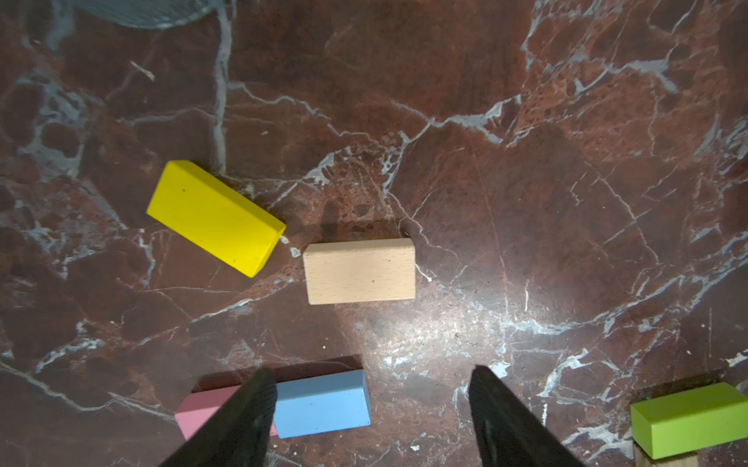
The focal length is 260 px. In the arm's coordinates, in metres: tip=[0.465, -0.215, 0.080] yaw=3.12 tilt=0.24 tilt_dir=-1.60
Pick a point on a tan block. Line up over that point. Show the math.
Tan block: at (354, 271)
Where the gripper would land: (372, 306)
Gap right in the picture ≈ -0.009 m
Gap up in the picture ≈ 0.020 m
Picture right, in the arm's axes = (cos(yaw), sin(yaw)) = (cos(3.12), sin(3.12)) = (-1.000, 0.022)
Picture up, in the arm's axes = (-sin(yaw), cos(yaw)) = (-0.022, -1.000)
Move = gap right × picture right + gap up × picture up = -0.009 × (-1.000, 0.022) + 0.020 × (-0.022, -1.000) = (0.009, -0.020) m
Goal = tip + move = (0.465, -0.215) + (0.009, -0.020) = (0.474, -0.235) m
Distance to move = √(0.009² + (-0.020)²) = 0.022 m
Lined up before the move (within 0.02 m)? 0.022 ≥ 0.02, so no
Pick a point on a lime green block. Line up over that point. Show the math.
Lime green block: at (676, 423)
Where the gripper would land: (372, 306)
Gap right in the picture ≈ 0.192 m
Gap up in the picture ≈ -0.077 m
Picture right, in the arm's axes = (cos(yaw), sin(yaw)) = (cos(3.12), sin(3.12)) = (-1.000, 0.022)
Picture up, in the arm's axes = (-sin(yaw), cos(yaw)) = (-0.022, -1.000)
Move = gap right × picture right + gap up × picture up = 0.192 × (-1.000, 0.022) + (-0.077) × (-0.022, -1.000) = (-0.190, 0.081) m
Goal = tip + move = (0.465, -0.215) + (-0.190, 0.081) = (0.275, -0.134) m
Distance to move = √((-0.190)² + 0.081²) = 0.207 m
Lined up before the move (within 0.02 m)? 0.207 ≥ 0.02, so no
